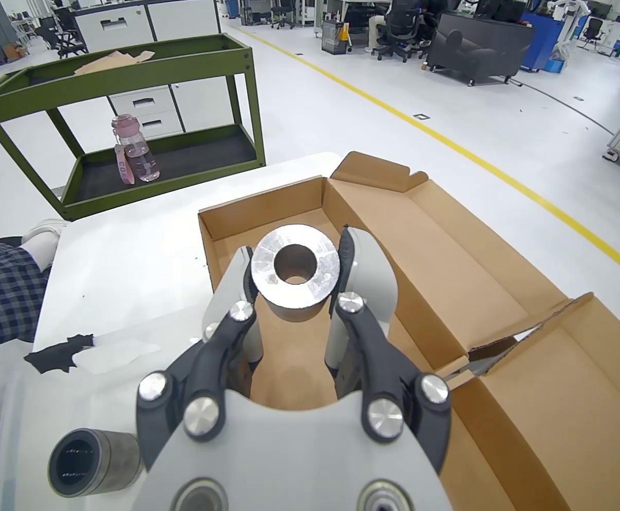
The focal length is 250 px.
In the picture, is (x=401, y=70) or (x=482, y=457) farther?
(x=401, y=70)

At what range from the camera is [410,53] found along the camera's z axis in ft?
12.678

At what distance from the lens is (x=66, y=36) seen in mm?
3353

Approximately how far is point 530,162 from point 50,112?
2768 millimetres

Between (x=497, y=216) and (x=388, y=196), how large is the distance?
131.7 centimetres

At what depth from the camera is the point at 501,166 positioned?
1.722 metres

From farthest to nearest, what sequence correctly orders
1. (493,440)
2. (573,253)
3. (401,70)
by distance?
(401,70)
(573,253)
(493,440)

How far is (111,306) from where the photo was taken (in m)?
0.344

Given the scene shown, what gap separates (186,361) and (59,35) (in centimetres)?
622.2

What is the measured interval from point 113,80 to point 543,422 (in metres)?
0.922

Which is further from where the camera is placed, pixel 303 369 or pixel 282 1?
pixel 282 1

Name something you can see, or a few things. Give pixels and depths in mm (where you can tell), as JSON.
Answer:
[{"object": "green cart", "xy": [139, 115]}, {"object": "thick silver metal ring", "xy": [295, 271]}, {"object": "dark cylindrical bushing", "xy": [93, 462]}, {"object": "pink bottle", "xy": [134, 152], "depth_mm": 766}]

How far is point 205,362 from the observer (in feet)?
0.232

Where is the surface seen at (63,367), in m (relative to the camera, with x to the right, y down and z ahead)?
(-0.237, 0.108, 0.219)

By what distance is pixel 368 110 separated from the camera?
2322 mm

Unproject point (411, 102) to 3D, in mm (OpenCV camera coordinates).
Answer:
(1062, -1608, 2490)

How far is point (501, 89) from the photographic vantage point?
3.005 m

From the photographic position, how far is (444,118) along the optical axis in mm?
2247
